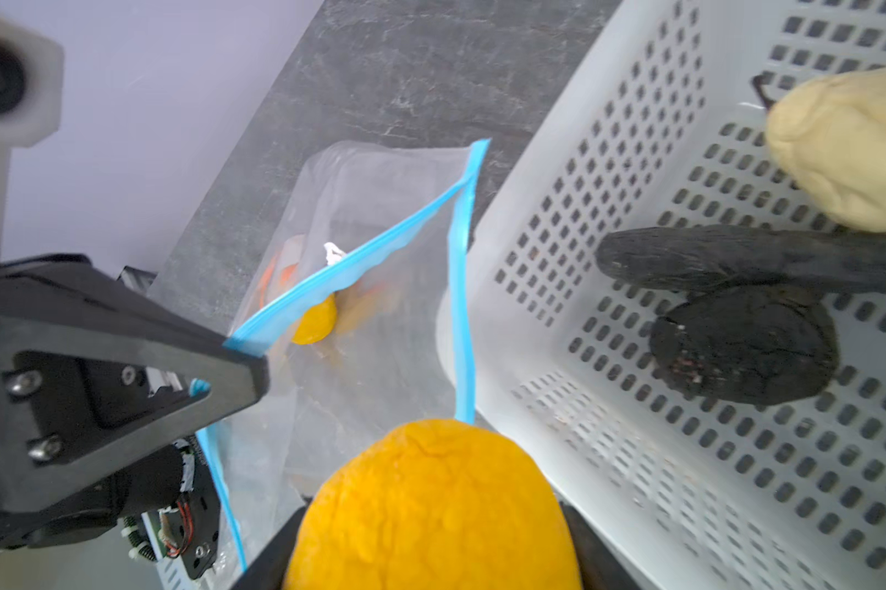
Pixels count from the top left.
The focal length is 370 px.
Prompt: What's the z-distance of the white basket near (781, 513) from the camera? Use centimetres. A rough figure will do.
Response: Maybe 19 centimetres.

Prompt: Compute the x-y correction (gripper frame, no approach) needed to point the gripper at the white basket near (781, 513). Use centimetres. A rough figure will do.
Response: You'd move 18 centimetres right and 9 centimetres down.

